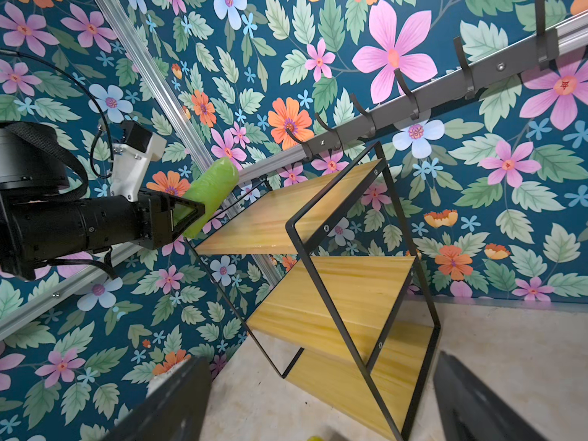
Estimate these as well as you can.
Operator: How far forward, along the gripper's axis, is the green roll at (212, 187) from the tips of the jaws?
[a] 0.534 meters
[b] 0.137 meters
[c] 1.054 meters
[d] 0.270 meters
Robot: [d] 0.270 meters
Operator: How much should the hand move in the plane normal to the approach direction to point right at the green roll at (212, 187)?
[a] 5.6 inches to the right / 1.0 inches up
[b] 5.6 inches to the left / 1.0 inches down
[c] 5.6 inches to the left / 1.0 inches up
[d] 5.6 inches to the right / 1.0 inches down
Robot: [b] 5.6 inches to the left / 1.0 inches down
